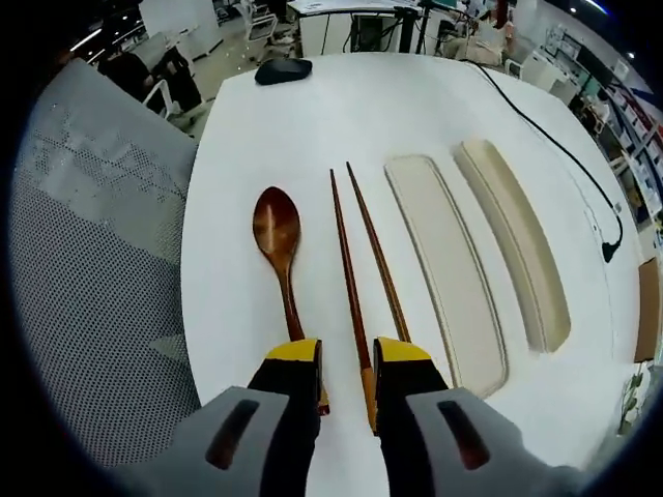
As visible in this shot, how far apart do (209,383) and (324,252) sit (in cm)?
15.6

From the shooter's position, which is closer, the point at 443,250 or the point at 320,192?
the point at 443,250

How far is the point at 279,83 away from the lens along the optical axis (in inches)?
11.10

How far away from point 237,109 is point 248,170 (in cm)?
14.5

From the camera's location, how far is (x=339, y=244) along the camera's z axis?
178 mm

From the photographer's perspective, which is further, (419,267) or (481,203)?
(481,203)

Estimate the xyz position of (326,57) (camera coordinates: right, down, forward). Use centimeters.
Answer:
(-3.1, -37.2, 32.3)

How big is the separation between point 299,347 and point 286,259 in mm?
84

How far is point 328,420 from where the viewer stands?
0.412 ft

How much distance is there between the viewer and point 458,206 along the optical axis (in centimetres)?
19.0

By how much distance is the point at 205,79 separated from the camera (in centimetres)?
186.0

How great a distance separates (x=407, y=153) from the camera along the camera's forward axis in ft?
0.703

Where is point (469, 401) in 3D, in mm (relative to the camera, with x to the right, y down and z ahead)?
(42, 52, 49)

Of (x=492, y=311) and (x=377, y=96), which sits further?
(x=377, y=96)

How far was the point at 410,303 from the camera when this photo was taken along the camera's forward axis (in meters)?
0.159

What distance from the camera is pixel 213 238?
18.1 cm

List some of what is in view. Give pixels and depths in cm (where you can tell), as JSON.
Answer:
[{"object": "black computer mouse", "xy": [283, 69], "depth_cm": 26.4}, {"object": "grey mesh chair", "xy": [93, 280]}, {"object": "deeper tray", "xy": [518, 238], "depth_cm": 17.1}, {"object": "flat lid", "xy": [445, 274], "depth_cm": 16.6}, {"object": "white counter", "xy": [311, 114], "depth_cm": 24.2}, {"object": "black cable", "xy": [549, 135]}]

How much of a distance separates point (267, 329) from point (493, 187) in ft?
0.848
